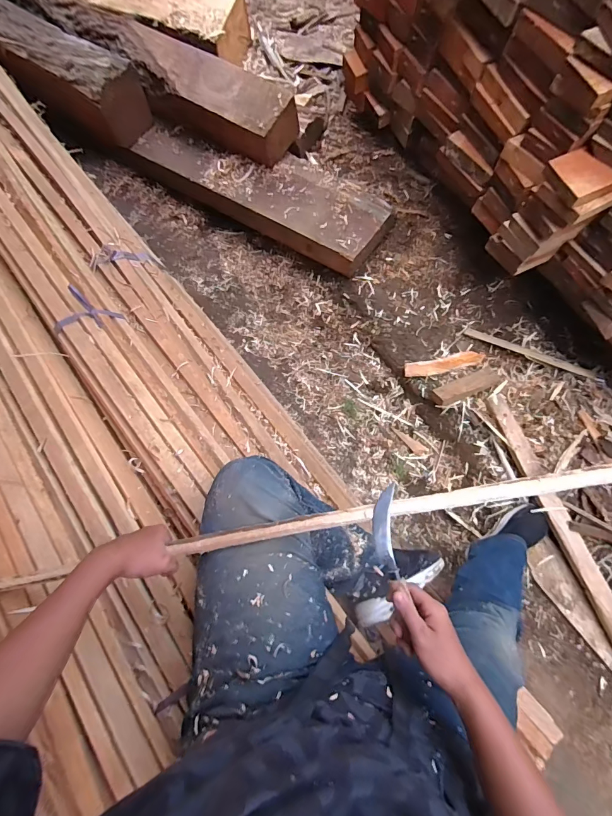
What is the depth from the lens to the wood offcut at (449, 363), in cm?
124.0
